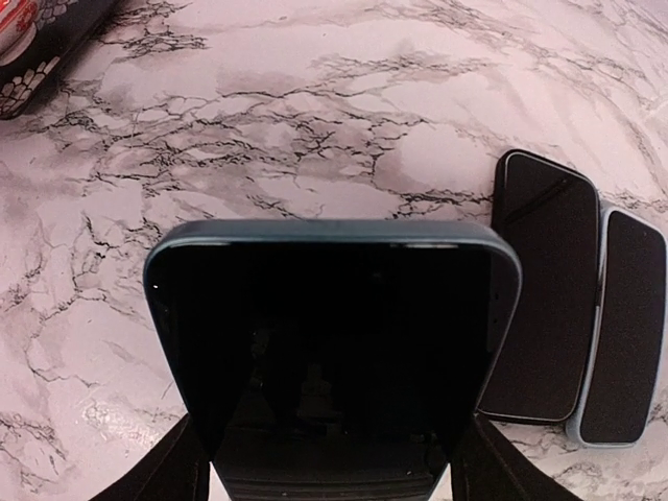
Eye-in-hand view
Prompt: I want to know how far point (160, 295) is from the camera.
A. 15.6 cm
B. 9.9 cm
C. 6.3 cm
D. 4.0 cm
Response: C. 6.3 cm

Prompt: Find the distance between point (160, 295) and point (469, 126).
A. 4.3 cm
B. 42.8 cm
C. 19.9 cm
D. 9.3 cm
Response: C. 19.9 cm

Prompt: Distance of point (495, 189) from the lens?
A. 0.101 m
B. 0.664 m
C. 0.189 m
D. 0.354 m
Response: C. 0.189 m

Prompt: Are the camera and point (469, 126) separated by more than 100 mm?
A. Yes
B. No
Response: A. Yes

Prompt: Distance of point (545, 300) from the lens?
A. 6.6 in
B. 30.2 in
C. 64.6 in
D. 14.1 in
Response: A. 6.6 in

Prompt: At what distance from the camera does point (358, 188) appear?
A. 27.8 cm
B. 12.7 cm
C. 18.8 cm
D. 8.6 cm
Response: C. 18.8 cm

